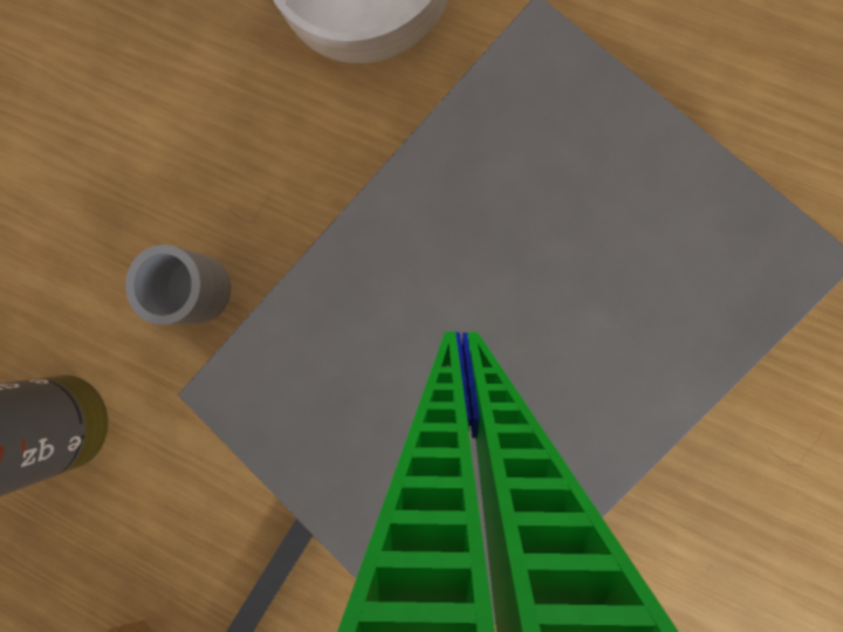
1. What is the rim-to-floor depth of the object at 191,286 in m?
0.024m
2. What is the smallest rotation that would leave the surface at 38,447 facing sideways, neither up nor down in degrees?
0 degrees
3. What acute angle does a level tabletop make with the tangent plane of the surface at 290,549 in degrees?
0 degrees
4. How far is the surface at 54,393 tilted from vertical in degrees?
0 degrees
